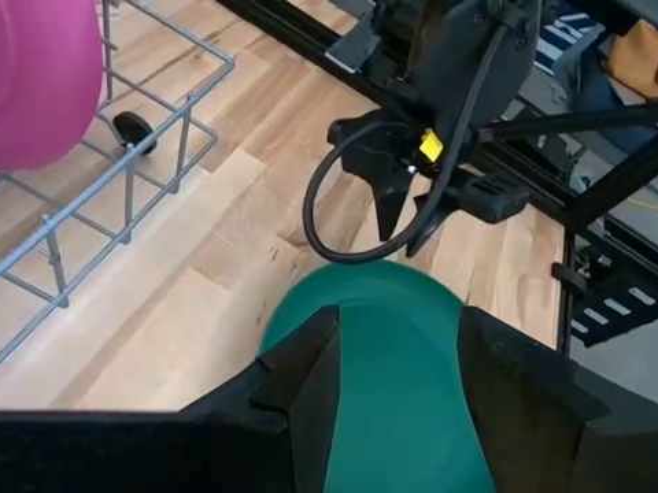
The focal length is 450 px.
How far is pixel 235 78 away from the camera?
567 millimetres

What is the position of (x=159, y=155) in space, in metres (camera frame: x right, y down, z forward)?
(-0.173, -0.093, 0.461)

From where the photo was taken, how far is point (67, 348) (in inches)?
13.25

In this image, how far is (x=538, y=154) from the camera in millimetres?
681

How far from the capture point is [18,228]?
37.0 cm

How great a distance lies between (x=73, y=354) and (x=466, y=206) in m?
0.313

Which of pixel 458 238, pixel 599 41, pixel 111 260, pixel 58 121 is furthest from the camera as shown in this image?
pixel 599 41

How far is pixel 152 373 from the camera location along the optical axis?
349mm

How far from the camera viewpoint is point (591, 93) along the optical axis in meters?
1.382

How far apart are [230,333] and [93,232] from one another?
149 millimetres

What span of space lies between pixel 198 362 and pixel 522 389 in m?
0.335

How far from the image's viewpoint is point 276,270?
439 mm

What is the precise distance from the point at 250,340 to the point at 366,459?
0.463ft

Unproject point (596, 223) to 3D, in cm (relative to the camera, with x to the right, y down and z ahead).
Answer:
(40.9, -3.4, 65.7)

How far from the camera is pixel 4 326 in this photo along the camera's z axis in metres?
0.330

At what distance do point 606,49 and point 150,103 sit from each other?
151.9 centimetres

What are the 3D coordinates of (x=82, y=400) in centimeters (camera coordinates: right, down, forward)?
(-17.6, 11.1, 32.2)

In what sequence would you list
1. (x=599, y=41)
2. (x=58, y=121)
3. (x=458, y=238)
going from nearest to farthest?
(x=58, y=121), (x=458, y=238), (x=599, y=41)

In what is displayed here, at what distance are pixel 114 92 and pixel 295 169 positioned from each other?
20.9 cm

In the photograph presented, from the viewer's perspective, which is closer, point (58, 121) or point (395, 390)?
point (58, 121)

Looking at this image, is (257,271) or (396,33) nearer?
(257,271)

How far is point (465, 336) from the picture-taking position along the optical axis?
94 mm

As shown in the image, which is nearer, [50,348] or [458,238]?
[50,348]
